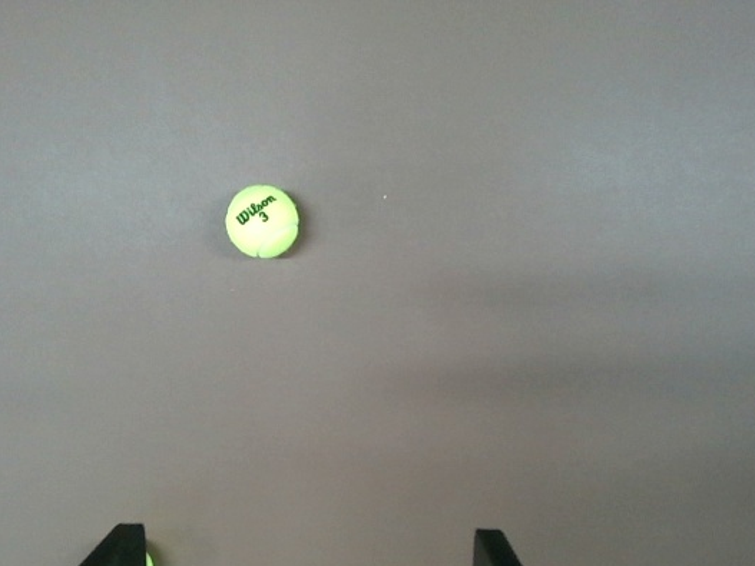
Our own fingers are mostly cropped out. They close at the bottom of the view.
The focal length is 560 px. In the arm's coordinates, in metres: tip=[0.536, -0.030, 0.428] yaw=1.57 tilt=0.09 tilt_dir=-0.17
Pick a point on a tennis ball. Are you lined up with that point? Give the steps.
Tennis ball: at (262, 218)
Spot straight below the gripper: (341, 338)
Error right in the picture ≈ -0.068 m
Error up in the picture ≈ 0.122 m
Picture right, in the arm's axes = (cos(yaw), sin(yaw)) = (cos(1.57), sin(1.57)) = (0.001, 1.000)
Picture up, in the arm's axes = (-sin(yaw), cos(yaw)) = (-1.000, 0.001)
Move = error right × picture right + error up × picture up = -0.068 × (0.001, 1.000) + 0.122 × (-1.000, 0.001) = (-0.122, -0.068) m
Target = tip + move = (0.536, -0.030) + (-0.122, -0.068) = (0.414, -0.098) m
Distance to move = √((-0.122)² + (-0.068)²) = 0.140 m
Lined up (within 0.02 m)? 0.140 ≥ 0.02, so no
